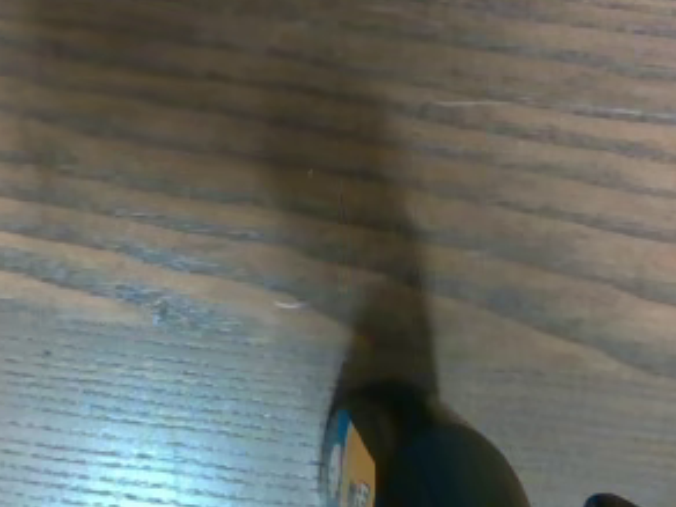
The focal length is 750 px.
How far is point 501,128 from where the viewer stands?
221mm

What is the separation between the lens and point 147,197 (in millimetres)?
205

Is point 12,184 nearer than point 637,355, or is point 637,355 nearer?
point 12,184

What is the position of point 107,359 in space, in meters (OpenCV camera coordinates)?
(-0.065, 0.030, 0.205)

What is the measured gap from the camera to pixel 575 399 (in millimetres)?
228

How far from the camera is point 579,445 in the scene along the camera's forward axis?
229 millimetres

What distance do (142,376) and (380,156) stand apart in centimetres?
9.1

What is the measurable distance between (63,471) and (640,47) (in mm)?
200

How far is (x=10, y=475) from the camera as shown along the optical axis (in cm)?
20.2

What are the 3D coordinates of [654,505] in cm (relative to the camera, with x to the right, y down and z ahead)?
(8.9, 7.3, 23.4)

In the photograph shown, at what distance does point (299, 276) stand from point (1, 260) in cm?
8.4

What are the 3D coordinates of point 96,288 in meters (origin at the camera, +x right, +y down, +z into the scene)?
(-0.068, 0.010, 0.203)

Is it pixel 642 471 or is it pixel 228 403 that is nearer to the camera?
pixel 228 403

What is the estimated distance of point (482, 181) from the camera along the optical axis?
220 millimetres

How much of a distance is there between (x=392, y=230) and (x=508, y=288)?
37 millimetres

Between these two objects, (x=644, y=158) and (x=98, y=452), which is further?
(x=644, y=158)

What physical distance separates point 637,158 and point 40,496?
0.194 metres

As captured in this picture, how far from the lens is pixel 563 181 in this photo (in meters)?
0.224

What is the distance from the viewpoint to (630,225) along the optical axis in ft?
0.749

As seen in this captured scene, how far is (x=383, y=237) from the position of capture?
0.216 meters
